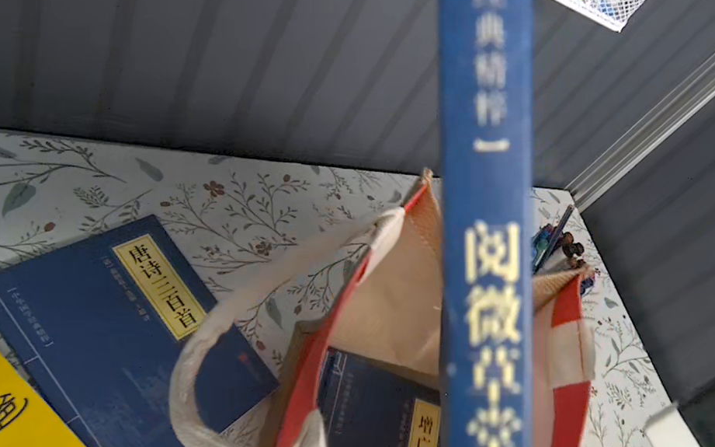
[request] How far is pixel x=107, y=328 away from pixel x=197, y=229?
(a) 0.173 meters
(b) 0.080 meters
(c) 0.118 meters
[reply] (c)
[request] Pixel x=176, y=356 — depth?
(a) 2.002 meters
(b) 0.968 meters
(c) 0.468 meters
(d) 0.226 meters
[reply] (c)
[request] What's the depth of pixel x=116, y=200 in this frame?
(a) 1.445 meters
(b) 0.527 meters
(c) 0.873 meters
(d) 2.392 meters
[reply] (b)
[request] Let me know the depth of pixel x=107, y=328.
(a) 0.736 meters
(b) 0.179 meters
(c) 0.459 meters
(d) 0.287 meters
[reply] (c)
